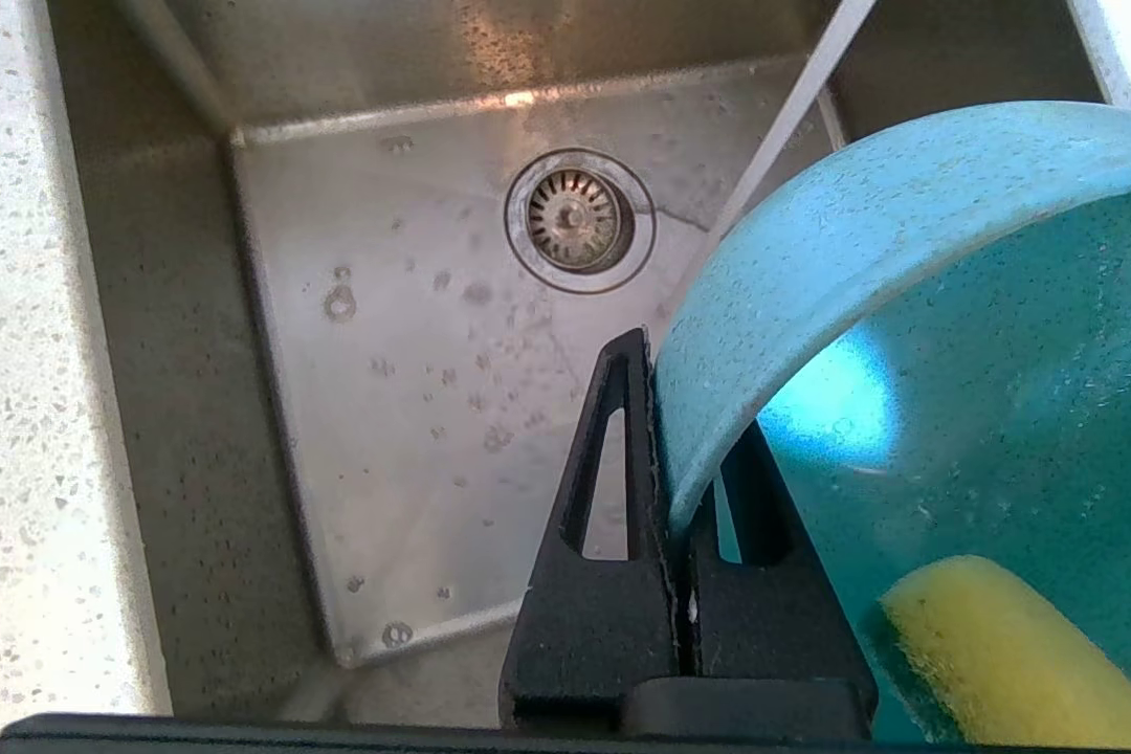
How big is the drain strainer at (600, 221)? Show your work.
Actual span ≈ 11.6 cm
Edges: (506, 221), (653, 221)
Span in pixels = 653 - 506 = 147 px
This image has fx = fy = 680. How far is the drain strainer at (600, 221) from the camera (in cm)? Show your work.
Distance from the camera = focal length * actual span / span in pixels = 680 * 11.6 / 147 = 53.7 cm
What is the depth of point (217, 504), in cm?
32.9
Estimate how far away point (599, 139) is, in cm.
54.7
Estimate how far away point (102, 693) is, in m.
0.236
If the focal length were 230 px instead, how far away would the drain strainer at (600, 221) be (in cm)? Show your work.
Distance from the camera = focal length * actual span / span in pixels = 230 * 11.6 / 147 = 18.1 cm
